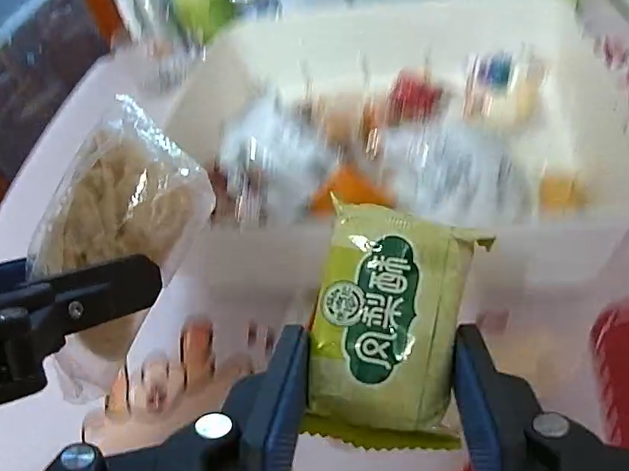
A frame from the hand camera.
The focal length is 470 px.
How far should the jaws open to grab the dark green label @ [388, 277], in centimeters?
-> 1.3 centimeters
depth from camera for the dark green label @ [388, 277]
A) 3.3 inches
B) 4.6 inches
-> B)
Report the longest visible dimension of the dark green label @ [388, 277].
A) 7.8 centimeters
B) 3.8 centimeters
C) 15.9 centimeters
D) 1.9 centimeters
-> B)
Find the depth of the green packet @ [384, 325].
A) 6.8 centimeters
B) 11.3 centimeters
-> B)
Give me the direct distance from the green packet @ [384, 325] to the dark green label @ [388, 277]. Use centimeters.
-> 1.2 centimeters
